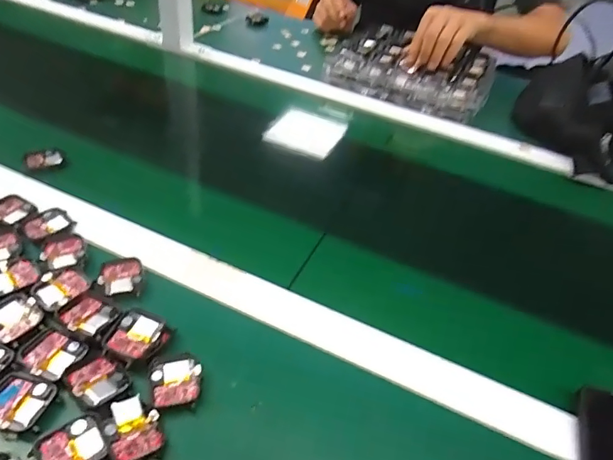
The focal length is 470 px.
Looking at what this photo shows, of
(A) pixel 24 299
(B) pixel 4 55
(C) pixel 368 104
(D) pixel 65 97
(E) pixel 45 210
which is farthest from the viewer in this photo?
(D) pixel 65 97

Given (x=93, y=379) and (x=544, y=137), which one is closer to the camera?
(x=93, y=379)

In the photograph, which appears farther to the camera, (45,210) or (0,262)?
(45,210)

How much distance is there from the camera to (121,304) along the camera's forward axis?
401 millimetres

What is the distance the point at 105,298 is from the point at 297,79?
537 millimetres

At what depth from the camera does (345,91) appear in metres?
0.784

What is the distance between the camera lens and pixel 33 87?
122.2 cm

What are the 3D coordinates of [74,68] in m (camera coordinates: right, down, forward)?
(-0.614, -0.427, 1.236)

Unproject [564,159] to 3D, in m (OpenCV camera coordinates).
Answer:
(0.369, -0.100, 0.666)

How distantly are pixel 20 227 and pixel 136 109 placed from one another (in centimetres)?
104.5

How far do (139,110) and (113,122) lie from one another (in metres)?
0.086

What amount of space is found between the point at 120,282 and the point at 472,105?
60.3 cm

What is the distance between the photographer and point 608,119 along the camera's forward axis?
2.172 feet

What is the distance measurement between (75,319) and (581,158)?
0.655 m

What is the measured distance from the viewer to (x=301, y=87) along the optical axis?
2.620 ft

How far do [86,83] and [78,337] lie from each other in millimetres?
1126

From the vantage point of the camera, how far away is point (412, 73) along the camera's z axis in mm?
799

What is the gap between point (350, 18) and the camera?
960 mm

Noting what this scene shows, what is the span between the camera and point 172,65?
87.9cm

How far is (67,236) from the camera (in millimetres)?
456

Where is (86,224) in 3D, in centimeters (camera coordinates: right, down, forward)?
(-22.3, -0.5, 47.2)

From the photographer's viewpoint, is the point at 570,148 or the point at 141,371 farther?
the point at 570,148

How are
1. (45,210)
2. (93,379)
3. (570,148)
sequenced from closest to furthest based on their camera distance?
1. (93,379)
2. (45,210)
3. (570,148)
